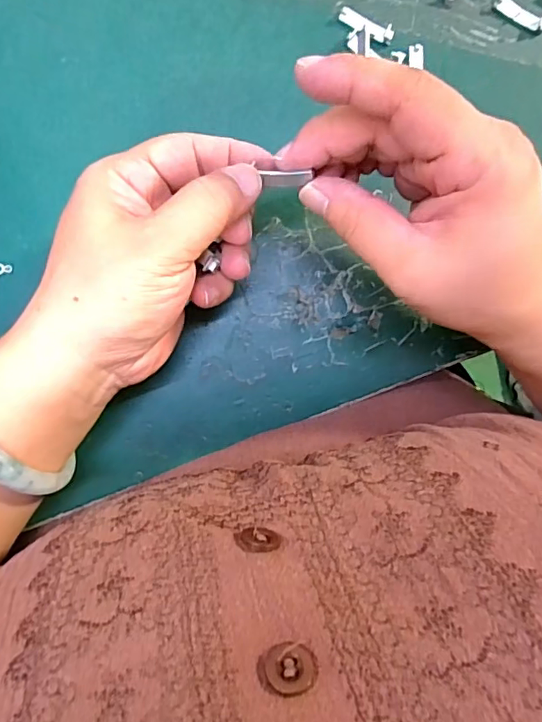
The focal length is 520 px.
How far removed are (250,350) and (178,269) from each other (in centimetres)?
8.5

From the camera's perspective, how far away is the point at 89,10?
25.9 cm

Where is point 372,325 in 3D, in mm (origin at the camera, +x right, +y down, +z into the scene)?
(53, -18, 270)

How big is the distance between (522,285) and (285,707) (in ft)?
0.50

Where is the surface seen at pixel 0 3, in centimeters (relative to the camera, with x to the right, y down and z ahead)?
(-13.5, -17.9, 25.5)

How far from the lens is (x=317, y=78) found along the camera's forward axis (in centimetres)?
17.0

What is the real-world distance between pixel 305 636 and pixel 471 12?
303 mm

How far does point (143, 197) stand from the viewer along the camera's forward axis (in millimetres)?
203

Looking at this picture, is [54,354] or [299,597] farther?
[54,354]

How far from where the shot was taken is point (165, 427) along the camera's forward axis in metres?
0.27

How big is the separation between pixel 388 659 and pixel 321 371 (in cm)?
15.1

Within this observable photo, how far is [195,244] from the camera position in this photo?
19.0cm

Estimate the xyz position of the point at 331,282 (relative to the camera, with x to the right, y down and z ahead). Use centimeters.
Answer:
(3.1, -4.1, 26.8)

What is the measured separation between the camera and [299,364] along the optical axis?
26.8cm

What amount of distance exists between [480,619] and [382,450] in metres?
0.07

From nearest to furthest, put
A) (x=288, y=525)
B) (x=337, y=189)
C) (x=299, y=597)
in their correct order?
1. (x=299, y=597)
2. (x=288, y=525)
3. (x=337, y=189)

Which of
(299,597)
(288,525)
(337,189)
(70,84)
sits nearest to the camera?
(299,597)

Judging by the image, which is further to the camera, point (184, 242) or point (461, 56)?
point (461, 56)

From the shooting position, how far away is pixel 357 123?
0.19 m

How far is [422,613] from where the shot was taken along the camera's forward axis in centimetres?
14.5

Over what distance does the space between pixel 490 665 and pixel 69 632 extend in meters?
0.11

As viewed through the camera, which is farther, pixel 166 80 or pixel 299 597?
pixel 166 80

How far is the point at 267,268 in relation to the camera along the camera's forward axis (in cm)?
26.5
